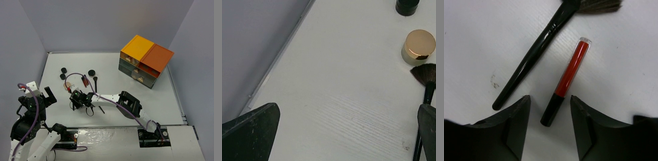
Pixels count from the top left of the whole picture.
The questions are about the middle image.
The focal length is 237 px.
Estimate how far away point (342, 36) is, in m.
0.48
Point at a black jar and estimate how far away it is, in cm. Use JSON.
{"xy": [407, 2], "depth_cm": 47.3}
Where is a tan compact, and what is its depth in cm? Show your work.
Position in the image: (418, 46)
Endpoints: (406, 62), (428, 32)
Apparent size = sqrt((428 - 406)**2 + (62 - 32)**2) = 37 px
Real size ~ 6.9 cm
Distance = focal length * real size / apparent size = 237 * 6.9 / 37 = 44.2 cm
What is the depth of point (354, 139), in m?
0.41
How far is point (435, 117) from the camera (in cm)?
12.0
